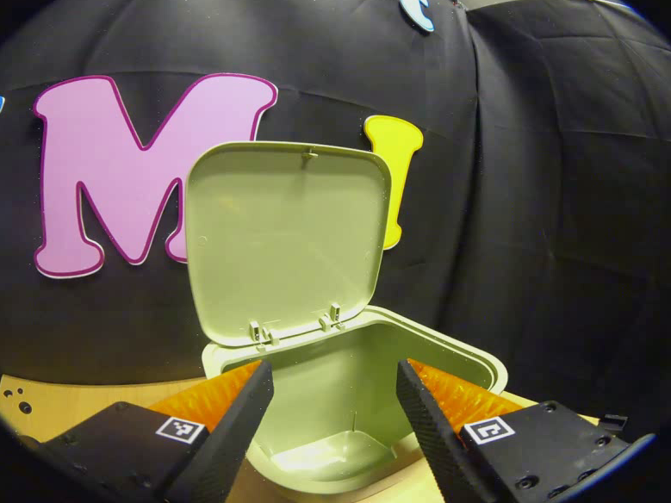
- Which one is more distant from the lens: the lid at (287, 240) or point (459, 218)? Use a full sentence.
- Given the lid at (287, 240) and point (459, 218), the farther one from the lens is point (459, 218).
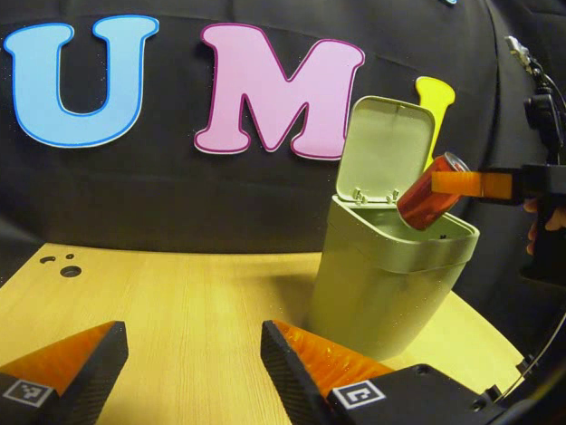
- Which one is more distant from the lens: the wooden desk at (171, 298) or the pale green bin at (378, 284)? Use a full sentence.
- Given the wooden desk at (171, 298) and the pale green bin at (378, 284), the farther one from the lens is the wooden desk.
